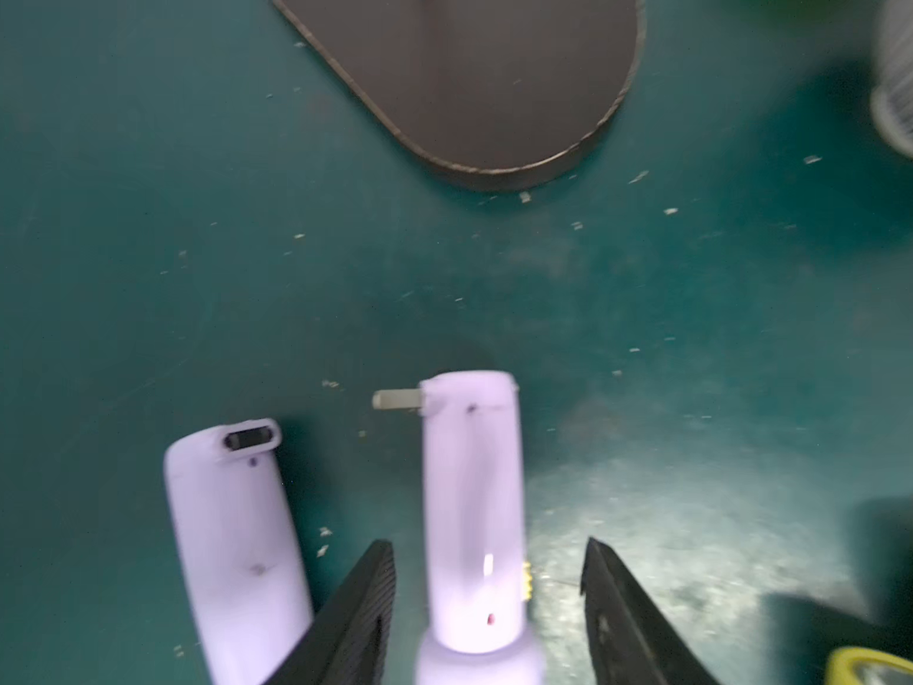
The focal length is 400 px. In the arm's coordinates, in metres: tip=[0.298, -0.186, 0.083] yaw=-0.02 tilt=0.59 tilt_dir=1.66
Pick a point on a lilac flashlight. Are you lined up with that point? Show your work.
Lilac flashlight: at (474, 489)
Going straight down, the gripper lands at: (497, 517)
Offset right in the picture: about -0.008 m
Offset up in the picture: about 0.009 m
Picture right, in the arm's axes = (cos(yaw), sin(yaw)) = (cos(-0.02), sin(-0.02)) = (1.000, -0.020)
Picture up, in the arm's axes = (-sin(yaw), cos(yaw)) = (0.020, 1.000)
Move = offset right * picture right + offset up * picture up = -0.008 * (1.000, -0.020) + 0.009 * (0.020, 1.000) = (-0.008, 0.009) m
Target = tip + move = (0.298, -0.186) + (-0.008, 0.009) = (0.290, -0.177) m
Length of the move = sqrt((-0.008)^2 + 0.009^2) = 0.012 m
Lined up (within 0.02 m)? 0.012 < 0.02, so yes
